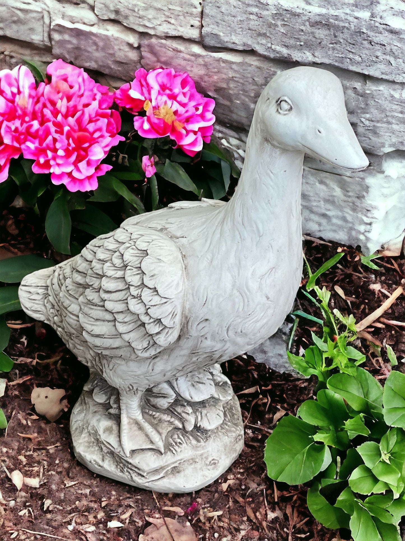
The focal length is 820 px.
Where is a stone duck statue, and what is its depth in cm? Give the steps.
Location: (191, 294)
Endpoints: (90, 466), (327, 73)
Apparent span = √((327 - 90)² + (466 - 73)²) = 459 px
Real span ≈ 36.9 cm
Distance from the camera = focal length × real span / apparent span = 820 × 36.9 / 459 = 65.9 cm
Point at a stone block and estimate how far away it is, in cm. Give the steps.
Location: (97, 47)
Endpoints: (51, 36), (139, 58)
Apparent span = √((139 - 51)² + (58 - 36)²) = 91 px
Real span ≈ 9.1 cm
Distance from the camera = focal length × real span / apparent span = 820 × 9.1 / 91 = 82.0 cm
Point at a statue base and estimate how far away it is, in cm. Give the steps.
Location: (177, 428)
Endpoints: (72, 436), (242, 434)
Apparent span = √((242 - 72)² + (436 - 434)²) = 170 px
Real span ≈ 15.9 cm
Distance from the camera = focal length × real span / apparent span = 820 × 15.9 / 170 = 76.7 cm
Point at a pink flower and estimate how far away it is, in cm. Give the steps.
Location: (72, 127)
Endpoints: (68, 64), (73, 190)
Apparent span = √((73 - 68)² + (190 - 64)²) = 126 px
Real span ≈ 11.7 cm
Distance from the camera = focal length × real span / apparent span = 820 × 11.7 / 126 = 76.1 cm
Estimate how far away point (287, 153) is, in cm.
61.1
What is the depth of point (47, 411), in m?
0.804
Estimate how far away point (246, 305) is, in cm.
65.2
